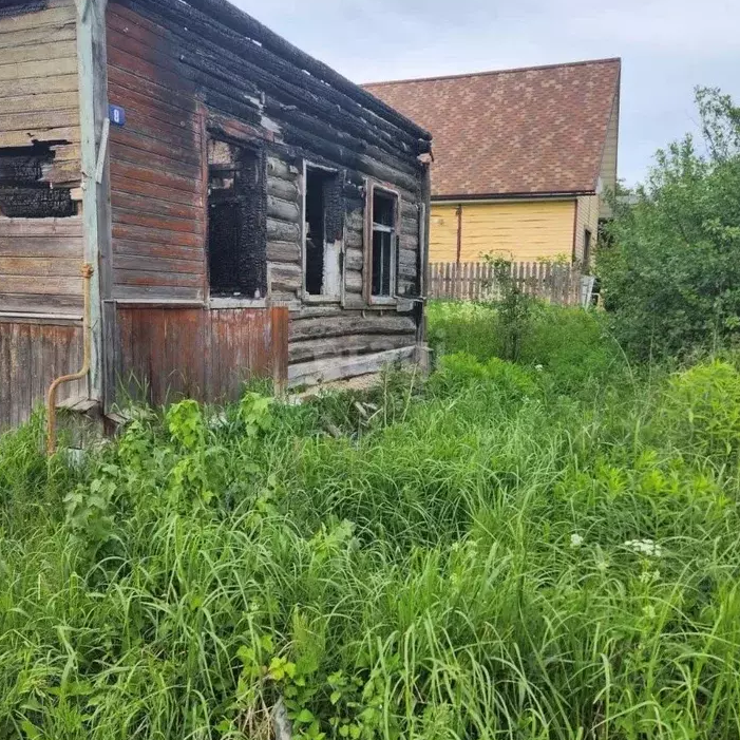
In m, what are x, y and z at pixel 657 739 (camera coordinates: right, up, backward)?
(0.90, -1.16, -2.11)

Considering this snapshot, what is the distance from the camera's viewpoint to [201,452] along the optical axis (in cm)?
365

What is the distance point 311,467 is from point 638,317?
6145 millimetres

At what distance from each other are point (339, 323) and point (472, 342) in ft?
12.0

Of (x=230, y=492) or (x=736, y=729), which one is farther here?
(x=230, y=492)

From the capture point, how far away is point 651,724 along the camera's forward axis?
2.12 m

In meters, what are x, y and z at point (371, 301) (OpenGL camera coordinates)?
(0.01, 0.87, -8.46)

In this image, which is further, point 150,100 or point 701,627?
point 150,100

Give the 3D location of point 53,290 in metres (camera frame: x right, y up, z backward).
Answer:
(-2.18, 0.55, -4.66)

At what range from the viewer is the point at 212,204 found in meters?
6.74

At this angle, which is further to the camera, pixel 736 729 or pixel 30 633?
pixel 30 633

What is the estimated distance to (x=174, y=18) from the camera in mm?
5114

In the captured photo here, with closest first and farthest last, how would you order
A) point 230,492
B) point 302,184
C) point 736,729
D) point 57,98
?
point 736,729
point 230,492
point 57,98
point 302,184

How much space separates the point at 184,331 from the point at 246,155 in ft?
6.31

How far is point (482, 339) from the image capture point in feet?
35.7

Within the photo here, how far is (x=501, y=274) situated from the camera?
10030 mm

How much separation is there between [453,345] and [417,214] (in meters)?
2.29

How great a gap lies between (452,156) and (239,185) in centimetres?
1543

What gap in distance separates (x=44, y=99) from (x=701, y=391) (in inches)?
195

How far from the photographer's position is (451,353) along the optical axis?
1065 centimetres

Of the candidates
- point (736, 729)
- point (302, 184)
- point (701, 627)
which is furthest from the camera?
point (302, 184)

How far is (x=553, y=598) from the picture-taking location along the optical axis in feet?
8.58

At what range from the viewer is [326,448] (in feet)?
14.8
